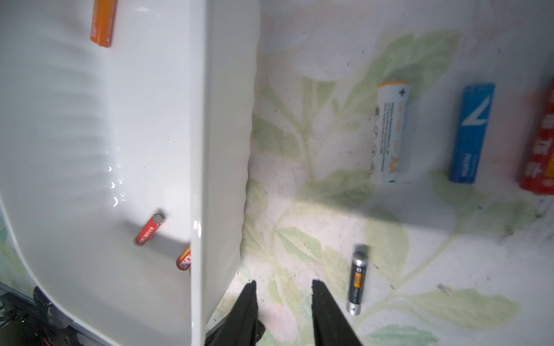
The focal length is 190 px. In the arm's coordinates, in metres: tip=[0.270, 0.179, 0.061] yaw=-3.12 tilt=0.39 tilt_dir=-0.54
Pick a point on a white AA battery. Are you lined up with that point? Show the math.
White AA battery: at (393, 91)
Where the gripper would land: (302, 236)
Offset right in the image ≈ 0.044 m
Offset up in the image ≈ 0.087 m
Image right, in the arm's axes = (cos(yaw), sin(yaw)) = (cos(-3.12), sin(-3.12)) = (-1.000, -0.022)
Image up, in the arm's axes = (-sin(yaw), cos(yaw)) = (0.022, -1.000)
Move = offset right * image right + offset up * image up = 0.044 * (-1.000, -0.022) + 0.087 * (0.022, -1.000) = (-0.042, -0.088) m
Target = tip + move = (0.270, 0.179) + (-0.042, -0.088) = (0.228, 0.091) m
Distance to move = sqrt((-0.042)^2 + (-0.088)^2) = 0.098 m
Lined up (within 0.02 m)? 0.098 >= 0.02, so no
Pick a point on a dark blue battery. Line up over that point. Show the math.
Dark blue battery: at (472, 123)
Where the gripper would land: (302, 236)
Offset right in the image ≈ 0.079 m
Offset up in the image ≈ 0.073 m
Image right, in the arm's axes = (cos(yaw), sin(yaw)) = (cos(-3.12), sin(-3.12)) = (-1.000, -0.022)
Image up, in the arm's axes = (-sin(yaw), cos(yaw)) = (0.022, -1.000)
Move = offset right * image right + offset up * image up = 0.079 * (-1.000, -0.022) + 0.073 * (0.022, -1.000) = (-0.077, -0.075) m
Target = tip + move = (0.270, 0.179) + (-0.077, -0.075) = (0.193, 0.104) m
Distance to move = sqrt((-0.077)^2 + (-0.075)^2) = 0.107 m
Lined up already (within 0.02 m)? 0.107 >= 0.02, so no
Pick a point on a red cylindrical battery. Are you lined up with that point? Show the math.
Red cylindrical battery: at (156, 220)
Where the gripper would land: (302, 236)
Offset right in the image ≈ -0.129 m
Offset up in the image ≈ -0.005 m, ignoring height (the point only appears above the landing spot because of the viewpoint)
Image right, in the arm's axes = (cos(yaw), sin(yaw)) = (cos(-3.12), sin(-3.12)) = (-1.000, -0.022)
Image up, in the arm's axes = (-sin(yaw), cos(yaw)) = (0.022, -1.000)
Move = offset right * image right + offset up * image up = -0.129 * (-1.000, -0.022) + (-0.005) * (0.022, -1.000) = (0.129, 0.008) m
Target = tip + move = (0.270, 0.179) + (0.129, 0.008) = (0.399, 0.187) m
Distance to move = sqrt(0.129^2 + 0.008^2) = 0.129 m
Lined up (within 0.02 m)? 0.129 >= 0.02, so no
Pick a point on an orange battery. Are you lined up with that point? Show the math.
Orange battery: at (102, 36)
Where the gripper would land: (302, 236)
Offset right in the image ≈ -0.147 m
Offset up in the image ≈ 0.129 m
Image right, in the arm's axes = (cos(yaw), sin(yaw)) = (cos(-3.12), sin(-3.12)) = (-1.000, -0.022)
Image up, in the arm's axes = (-sin(yaw), cos(yaw)) = (0.022, -1.000)
Move = offset right * image right + offset up * image up = -0.147 * (-1.000, -0.022) + 0.129 * (0.022, -1.000) = (0.150, -0.126) m
Target = tip + move = (0.270, 0.179) + (0.150, -0.126) = (0.420, 0.053) m
Distance to move = sqrt(0.150^2 + (-0.126)^2) = 0.196 m
Lined up (within 0.02 m)? 0.196 >= 0.02, so no
